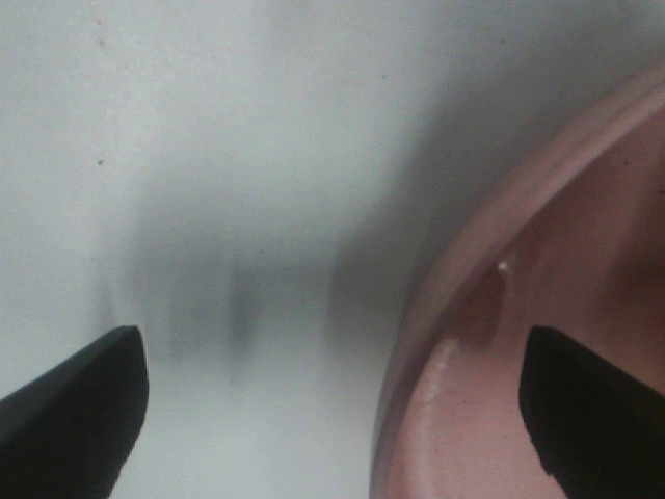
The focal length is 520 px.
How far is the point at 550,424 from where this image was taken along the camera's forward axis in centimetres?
10.6

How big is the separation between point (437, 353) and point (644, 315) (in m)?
0.052

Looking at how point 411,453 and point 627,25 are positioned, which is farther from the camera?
point 411,453

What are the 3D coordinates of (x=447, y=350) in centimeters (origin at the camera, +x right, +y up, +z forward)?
(2.9, -3.0, 12.9)

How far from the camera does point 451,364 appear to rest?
0.131 metres

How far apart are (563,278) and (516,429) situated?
0.044m

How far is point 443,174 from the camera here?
11.7 centimetres

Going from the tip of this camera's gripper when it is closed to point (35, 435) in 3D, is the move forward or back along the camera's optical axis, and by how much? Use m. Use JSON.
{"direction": "back", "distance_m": 0.044}

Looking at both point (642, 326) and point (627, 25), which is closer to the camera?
point (627, 25)

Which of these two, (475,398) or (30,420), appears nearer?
(30,420)

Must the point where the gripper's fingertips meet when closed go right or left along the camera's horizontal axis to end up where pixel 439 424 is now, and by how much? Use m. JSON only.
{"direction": "right", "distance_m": 0.028}

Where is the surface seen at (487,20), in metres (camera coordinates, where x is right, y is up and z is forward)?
(0.032, 0.043, 0.107)

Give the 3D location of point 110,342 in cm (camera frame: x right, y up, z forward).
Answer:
(-4.4, -2.3, 10.4)

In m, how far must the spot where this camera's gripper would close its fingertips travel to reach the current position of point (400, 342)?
0.020

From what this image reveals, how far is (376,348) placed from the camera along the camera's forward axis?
13.1 cm

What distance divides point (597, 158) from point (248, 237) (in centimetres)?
7.9

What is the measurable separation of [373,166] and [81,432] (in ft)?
0.250

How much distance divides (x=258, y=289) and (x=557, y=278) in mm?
71

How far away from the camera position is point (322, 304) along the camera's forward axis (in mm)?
126

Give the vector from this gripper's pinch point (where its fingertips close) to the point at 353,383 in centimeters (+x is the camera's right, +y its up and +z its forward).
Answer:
(0.5, -0.8, 1.3)

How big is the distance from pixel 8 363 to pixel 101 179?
0.054 m

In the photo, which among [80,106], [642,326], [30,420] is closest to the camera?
[30,420]

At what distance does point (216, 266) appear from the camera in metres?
0.121

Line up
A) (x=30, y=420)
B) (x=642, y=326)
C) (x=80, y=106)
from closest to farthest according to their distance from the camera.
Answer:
(x=30, y=420)
(x=80, y=106)
(x=642, y=326)

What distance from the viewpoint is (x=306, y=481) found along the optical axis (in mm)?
144

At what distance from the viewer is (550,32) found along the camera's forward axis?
109 mm

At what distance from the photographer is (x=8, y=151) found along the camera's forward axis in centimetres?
11.0
